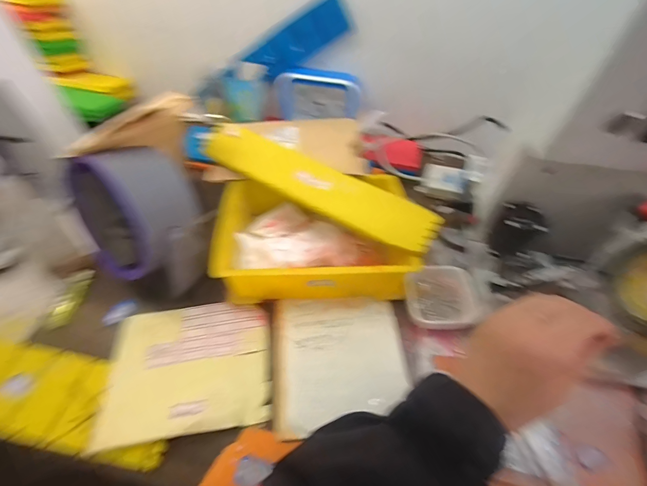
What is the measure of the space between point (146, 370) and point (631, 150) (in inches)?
20.82

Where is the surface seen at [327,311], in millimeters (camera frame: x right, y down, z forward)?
(5, 89, 415)

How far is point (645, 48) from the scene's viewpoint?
22.7 cm

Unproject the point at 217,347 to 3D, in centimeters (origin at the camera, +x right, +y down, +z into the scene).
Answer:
(-12.6, 12.4, 38.0)

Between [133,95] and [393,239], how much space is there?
62.4 centimetres

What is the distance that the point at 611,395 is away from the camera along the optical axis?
13.92 inches

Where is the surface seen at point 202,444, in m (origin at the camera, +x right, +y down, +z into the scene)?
(-0.124, 0.206, 0.326)

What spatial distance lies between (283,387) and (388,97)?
1.683ft

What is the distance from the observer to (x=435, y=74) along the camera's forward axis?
19.48 inches

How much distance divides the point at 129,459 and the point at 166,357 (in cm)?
9.7

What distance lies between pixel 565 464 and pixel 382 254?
0.948 feet

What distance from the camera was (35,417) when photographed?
321 millimetres

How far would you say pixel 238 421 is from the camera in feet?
1.082

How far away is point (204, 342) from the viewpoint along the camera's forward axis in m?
0.384

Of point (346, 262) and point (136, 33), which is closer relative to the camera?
point (346, 262)

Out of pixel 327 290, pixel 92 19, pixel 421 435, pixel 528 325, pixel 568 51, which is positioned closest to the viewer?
pixel 528 325

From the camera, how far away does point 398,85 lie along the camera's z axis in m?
0.558

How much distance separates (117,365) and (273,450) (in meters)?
0.196

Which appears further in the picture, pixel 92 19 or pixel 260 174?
pixel 92 19

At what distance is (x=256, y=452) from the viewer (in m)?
0.308

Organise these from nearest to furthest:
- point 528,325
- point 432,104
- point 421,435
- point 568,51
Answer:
point 528,325 < point 421,435 < point 568,51 < point 432,104

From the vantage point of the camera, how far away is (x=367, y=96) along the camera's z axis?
609mm
